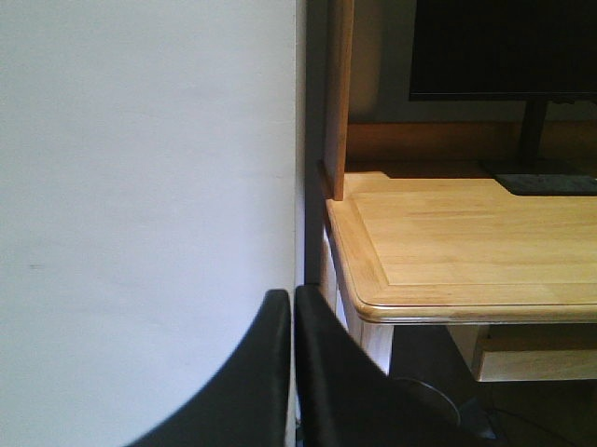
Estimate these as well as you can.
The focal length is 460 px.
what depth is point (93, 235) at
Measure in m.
0.786 meters.
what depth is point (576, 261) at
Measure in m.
0.581 meters.
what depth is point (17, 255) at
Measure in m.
0.800 meters.
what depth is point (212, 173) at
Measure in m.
0.747 meters.
